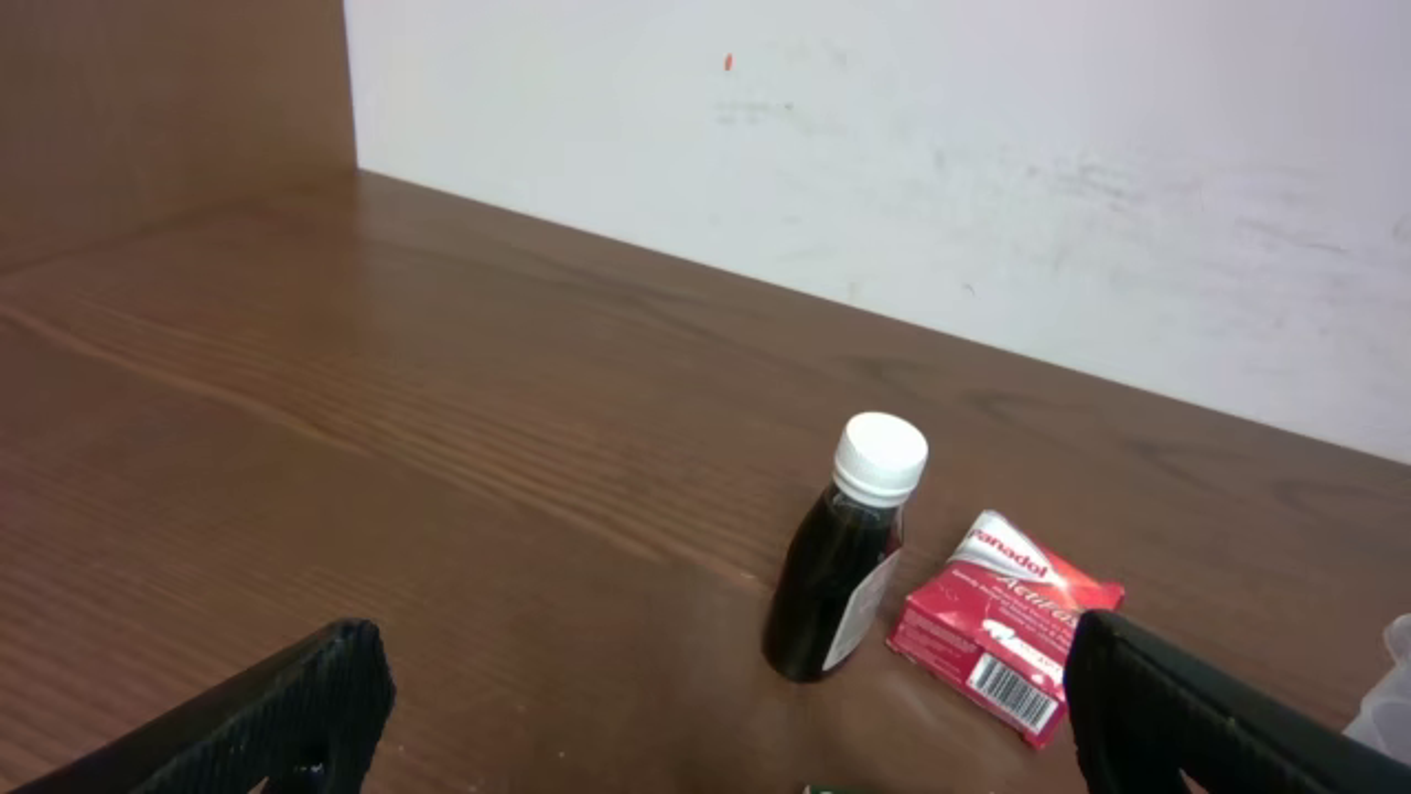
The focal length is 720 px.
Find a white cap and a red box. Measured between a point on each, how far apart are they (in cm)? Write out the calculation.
White cap: pixel (878, 462), depth ≈ 23.9 cm
Red box: pixel (986, 625), depth ≈ 28.6 cm
Gap in the image plane ≈ 8.9 cm
Depth gap = 28.6 − 23.9 = 4.7 cm
Total distance = √(gap in the image plane² + depth gap²) = √(8.9² + 4.7²) = 10.1 cm
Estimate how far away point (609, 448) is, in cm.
39.9
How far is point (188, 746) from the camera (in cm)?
6.2
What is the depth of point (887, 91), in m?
0.526
